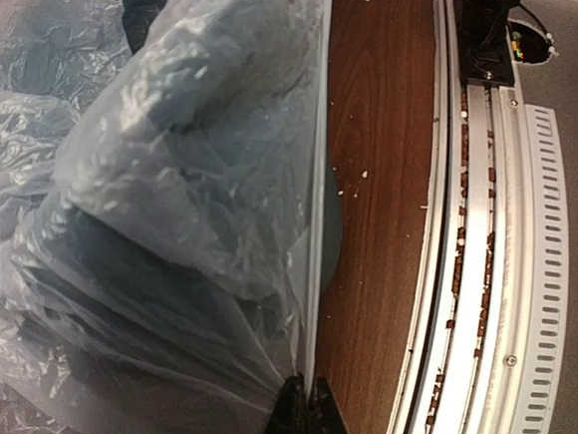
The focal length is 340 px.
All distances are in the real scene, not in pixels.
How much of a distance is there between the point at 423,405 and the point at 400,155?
24.4 cm

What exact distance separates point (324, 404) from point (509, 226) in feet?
0.92

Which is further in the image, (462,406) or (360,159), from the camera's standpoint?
(360,159)

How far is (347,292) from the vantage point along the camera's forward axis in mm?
297

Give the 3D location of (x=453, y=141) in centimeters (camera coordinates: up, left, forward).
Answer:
(8.1, -17.4, 32.0)

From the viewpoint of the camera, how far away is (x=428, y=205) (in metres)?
0.30

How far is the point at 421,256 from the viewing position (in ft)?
0.95

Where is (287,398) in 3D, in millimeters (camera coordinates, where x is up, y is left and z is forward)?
(-46, 1, 77)

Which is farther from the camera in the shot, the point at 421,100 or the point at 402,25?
the point at 402,25

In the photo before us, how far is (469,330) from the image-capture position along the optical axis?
0.823ft

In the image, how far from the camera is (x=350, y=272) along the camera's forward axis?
0.30 meters

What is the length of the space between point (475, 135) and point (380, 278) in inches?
7.37

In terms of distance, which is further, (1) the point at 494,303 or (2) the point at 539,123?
(2) the point at 539,123

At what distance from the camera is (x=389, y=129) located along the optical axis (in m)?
0.35

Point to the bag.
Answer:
(175, 169)

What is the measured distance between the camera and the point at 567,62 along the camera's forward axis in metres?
0.31

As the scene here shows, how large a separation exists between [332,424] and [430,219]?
0.878ft

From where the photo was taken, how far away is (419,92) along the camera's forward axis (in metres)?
0.35
